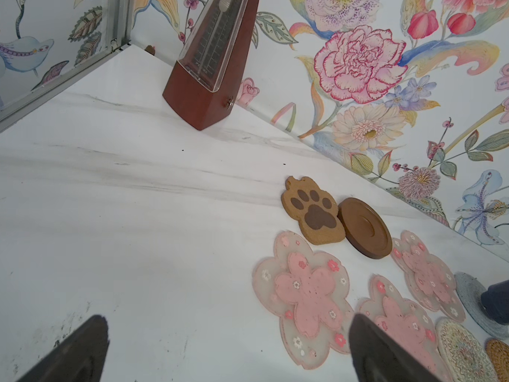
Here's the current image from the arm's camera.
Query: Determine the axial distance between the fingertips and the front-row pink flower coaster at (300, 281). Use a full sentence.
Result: The axial distance from the jaws to the front-row pink flower coaster at (300, 281) is 17.9 cm.
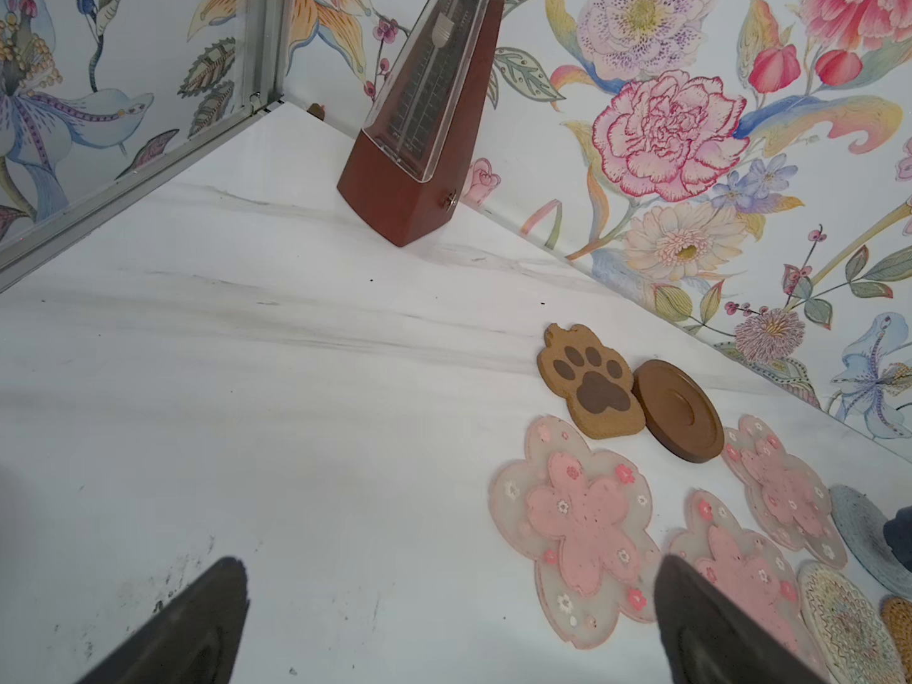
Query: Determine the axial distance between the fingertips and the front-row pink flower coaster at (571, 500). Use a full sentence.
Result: The axial distance from the jaws to the front-row pink flower coaster at (571, 500) is 18.1 cm.
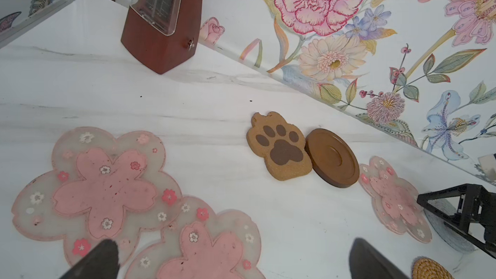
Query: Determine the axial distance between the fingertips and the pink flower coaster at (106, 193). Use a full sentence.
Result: The axial distance from the jaws to the pink flower coaster at (106, 193) is 13.7 cm.
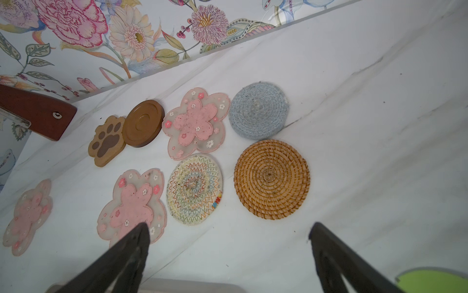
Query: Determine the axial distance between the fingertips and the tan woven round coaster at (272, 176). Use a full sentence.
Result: The axial distance from the jaws to the tan woven round coaster at (272, 176) is 12.6 cm.
